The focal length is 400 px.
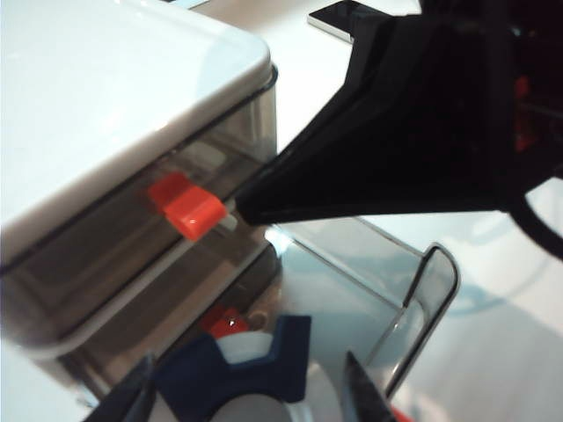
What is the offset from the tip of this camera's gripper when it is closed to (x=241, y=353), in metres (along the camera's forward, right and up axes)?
(0.006, -0.003, 0.002)

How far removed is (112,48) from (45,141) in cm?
5.9

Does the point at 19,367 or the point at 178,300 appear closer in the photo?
the point at 178,300

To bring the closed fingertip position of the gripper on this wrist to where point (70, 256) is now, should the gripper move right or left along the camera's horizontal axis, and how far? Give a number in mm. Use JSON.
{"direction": "left", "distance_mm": 58}

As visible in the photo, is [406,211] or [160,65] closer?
[406,211]

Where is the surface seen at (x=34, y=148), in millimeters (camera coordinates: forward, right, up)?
(118, -75, 19)

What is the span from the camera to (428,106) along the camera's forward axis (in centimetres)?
12.1

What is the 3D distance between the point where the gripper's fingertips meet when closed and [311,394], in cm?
1.9

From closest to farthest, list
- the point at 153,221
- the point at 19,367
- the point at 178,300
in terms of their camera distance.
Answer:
the point at 153,221 < the point at 178,300 < the point at 19,367

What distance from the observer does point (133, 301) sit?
172mm

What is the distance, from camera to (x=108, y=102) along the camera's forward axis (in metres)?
0.134

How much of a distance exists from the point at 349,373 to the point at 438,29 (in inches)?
3.59

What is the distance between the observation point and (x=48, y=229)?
0.361 feet

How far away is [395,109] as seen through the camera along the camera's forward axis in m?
0.115

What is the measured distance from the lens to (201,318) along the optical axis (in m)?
0.209

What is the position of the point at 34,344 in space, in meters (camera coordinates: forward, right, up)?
(0.132, -0.084, -0.044)

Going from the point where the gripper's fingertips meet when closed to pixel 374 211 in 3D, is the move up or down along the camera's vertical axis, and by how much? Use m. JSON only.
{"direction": "up", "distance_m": 0.038}

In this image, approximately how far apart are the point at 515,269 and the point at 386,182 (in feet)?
0.627

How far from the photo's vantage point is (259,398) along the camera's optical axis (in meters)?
0.096

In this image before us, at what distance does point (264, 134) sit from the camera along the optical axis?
0.566 feet

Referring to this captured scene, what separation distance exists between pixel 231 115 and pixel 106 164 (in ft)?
0.169

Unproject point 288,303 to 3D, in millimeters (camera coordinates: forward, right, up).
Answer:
(260, -1, -60)

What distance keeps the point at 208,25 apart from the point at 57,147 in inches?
3.36

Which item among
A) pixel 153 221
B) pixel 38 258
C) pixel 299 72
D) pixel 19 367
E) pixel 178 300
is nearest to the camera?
pixel 38 258

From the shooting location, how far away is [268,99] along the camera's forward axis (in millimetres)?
164

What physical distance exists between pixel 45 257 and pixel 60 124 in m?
0.042

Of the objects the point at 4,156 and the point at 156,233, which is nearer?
the point at 4,156
